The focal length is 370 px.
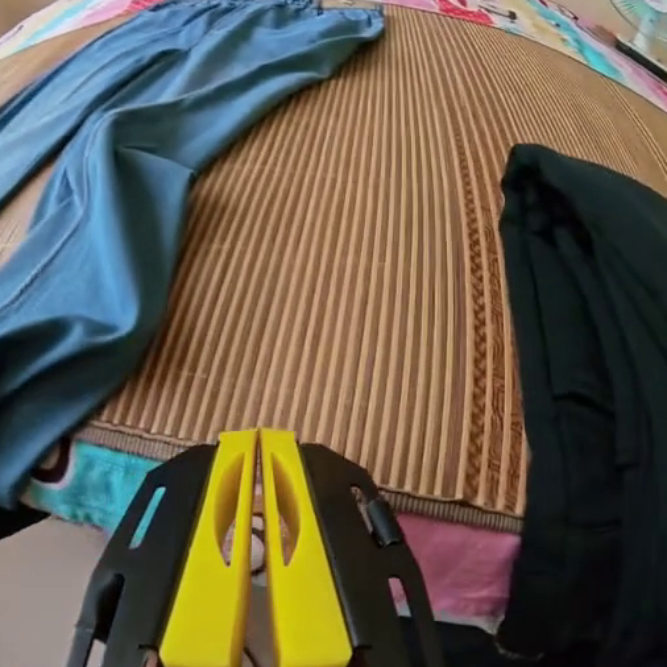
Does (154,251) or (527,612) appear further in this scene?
(154,251)

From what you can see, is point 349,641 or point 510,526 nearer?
point 349,641

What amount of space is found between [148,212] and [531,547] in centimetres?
25.5

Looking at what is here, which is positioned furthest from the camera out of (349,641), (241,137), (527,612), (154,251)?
(241,137)

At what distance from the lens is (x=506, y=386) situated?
0.559 ft

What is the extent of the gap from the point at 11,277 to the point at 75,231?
0.051 meters

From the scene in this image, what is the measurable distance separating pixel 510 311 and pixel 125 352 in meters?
0.195

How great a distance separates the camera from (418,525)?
14.3 cm

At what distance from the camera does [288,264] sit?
19.8 cm

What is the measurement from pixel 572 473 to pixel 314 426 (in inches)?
4.65

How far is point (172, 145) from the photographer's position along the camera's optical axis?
0.783 feet

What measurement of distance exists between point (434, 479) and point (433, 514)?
0.015m

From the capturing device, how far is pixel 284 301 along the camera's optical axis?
188 mm

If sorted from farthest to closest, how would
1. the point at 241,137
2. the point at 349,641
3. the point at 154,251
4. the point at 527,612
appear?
the point at 241,137, the point at 154,251, the point at 527,612, the point at 349,641

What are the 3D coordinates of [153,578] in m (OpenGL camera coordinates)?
(-0.034, -0.047, -0.055)

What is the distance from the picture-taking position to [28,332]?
0.145 m

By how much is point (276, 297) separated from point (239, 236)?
4.9 centimetres

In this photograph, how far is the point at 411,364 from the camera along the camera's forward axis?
17.2 centimetres

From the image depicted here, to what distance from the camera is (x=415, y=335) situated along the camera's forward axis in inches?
7.09

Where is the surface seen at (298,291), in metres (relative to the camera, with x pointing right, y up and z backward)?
(-0.017, 0.021, -0.191)

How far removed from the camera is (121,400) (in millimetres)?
159

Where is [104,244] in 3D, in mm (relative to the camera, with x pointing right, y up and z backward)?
(-115, 54, -172)

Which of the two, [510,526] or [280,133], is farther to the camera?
[280,133]
